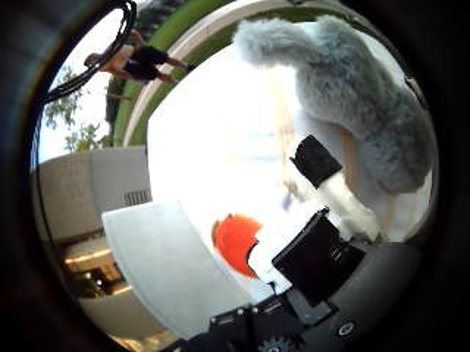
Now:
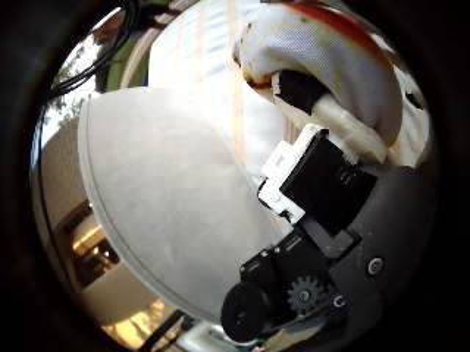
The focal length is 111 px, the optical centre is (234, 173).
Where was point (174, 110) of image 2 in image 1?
[168, 228]
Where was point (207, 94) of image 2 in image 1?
[191, 206]
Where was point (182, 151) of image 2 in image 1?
[176, 259]
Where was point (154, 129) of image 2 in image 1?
[158, 248]
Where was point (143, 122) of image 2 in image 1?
[150, 243]
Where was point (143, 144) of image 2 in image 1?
[153, 258]
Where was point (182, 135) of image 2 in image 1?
[175, 248]
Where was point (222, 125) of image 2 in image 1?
[203, 231]
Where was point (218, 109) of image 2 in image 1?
[199, 220]
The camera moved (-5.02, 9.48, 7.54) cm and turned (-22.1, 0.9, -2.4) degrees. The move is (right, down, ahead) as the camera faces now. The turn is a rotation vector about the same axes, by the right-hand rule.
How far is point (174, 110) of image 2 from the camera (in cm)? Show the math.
Match in image 1: (168, 228)
Lens distortion: too large to triangulate
Depth by eye ≈ 10.7 cm
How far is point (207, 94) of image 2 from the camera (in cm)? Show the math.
Match in image 1: (191, 206)
Lens distortion: too large to triangulate
Depth by eye ≈ 13.7 cm
